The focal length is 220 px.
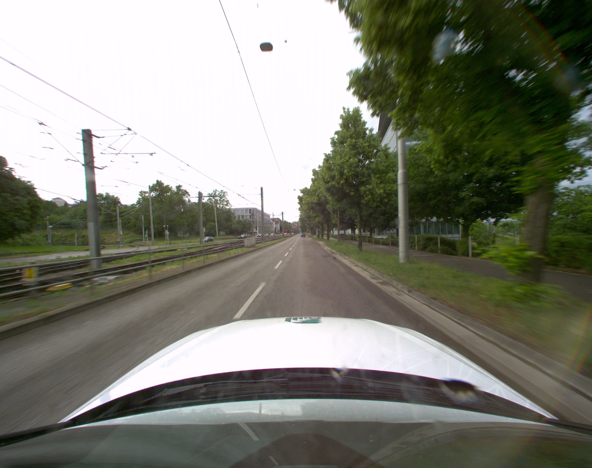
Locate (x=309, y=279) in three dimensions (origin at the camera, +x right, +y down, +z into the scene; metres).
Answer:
(0.30, 1.51, 7.28)

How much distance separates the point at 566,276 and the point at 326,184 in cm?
1206

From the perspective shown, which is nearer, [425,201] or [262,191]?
[425,201]

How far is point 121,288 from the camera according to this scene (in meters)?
5.98

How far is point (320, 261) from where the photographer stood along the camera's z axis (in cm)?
1213

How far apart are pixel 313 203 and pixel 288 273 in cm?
2214

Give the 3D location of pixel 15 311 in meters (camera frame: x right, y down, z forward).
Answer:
(-5.16, 1.41, 4.01)

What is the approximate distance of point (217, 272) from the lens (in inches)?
372

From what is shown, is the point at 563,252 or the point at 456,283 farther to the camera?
the point at 563,252

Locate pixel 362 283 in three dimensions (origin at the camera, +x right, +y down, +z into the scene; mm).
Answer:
(1864, 1488, 6647)

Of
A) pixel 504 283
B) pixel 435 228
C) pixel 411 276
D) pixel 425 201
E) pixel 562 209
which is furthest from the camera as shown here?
pixel 435 228

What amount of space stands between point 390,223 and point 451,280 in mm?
18526

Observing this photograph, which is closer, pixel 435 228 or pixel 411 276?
pixel 411 276

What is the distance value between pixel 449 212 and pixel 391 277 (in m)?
10.5

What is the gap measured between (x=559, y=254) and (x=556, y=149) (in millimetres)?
5690

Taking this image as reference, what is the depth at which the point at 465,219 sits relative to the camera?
40.6ft

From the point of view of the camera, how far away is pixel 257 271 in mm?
9211

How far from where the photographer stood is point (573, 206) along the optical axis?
2506 cm

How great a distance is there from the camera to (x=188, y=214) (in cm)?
6709

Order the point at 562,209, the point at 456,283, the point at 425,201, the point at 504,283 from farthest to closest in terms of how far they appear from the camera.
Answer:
the point at 562,209 → the point at 425,201 → the point at 456,283 → the point at 504,283

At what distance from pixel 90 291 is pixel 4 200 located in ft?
128

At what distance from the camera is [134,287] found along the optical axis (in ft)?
20.1

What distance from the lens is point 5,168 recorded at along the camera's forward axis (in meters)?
29.5
